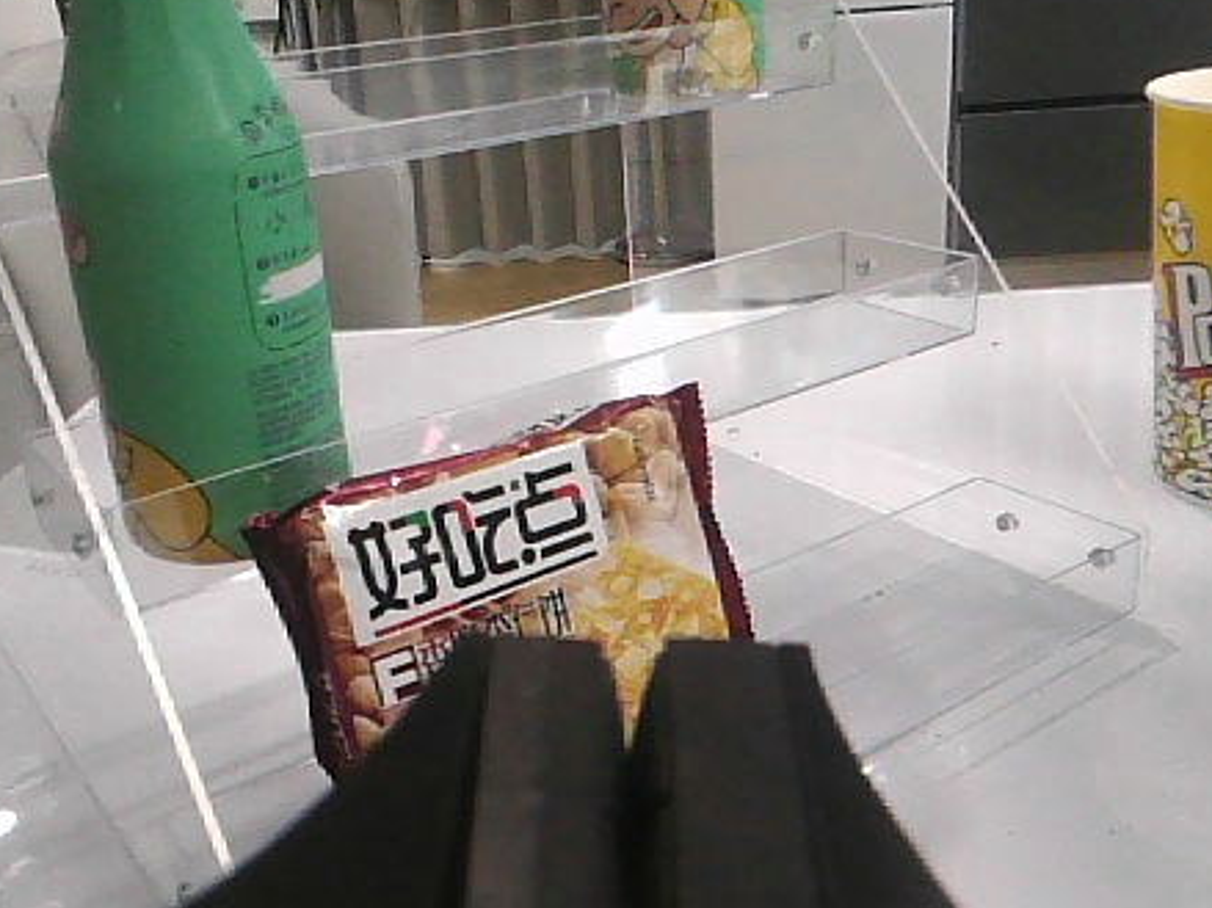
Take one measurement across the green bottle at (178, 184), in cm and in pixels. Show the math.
Actual size ≈ 6.4 cm
Endpoints: (58, 209), (304, 158)
Size in pixels = √((304 − 58)² + (209 − 158)²) = 251 px
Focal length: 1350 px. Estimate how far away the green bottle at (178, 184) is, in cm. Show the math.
Distance from the camera = focal length × actual size / size in pixels = 1350 × 6.4 / 251 = 34.4 cm
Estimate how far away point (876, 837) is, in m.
0.087
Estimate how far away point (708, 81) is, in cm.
52.9
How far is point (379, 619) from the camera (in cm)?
35.0
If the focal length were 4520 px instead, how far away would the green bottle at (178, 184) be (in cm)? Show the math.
Distance from the camera = focal length × actual size / size in pixels = 4520 × 6.4 / 251 = 115.3 cm
